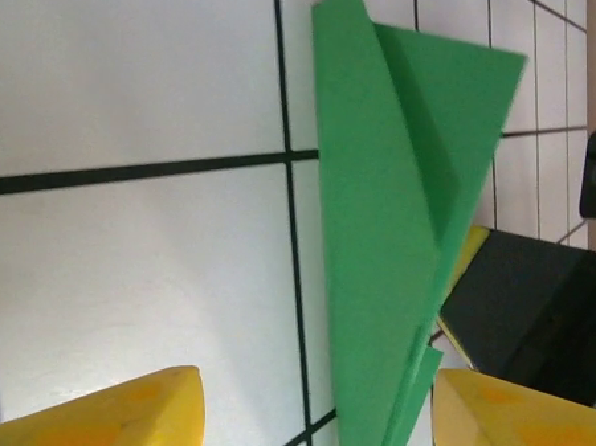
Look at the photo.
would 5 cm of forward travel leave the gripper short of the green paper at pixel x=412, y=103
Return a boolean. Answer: true
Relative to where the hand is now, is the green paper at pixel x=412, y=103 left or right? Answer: I'm going with right.
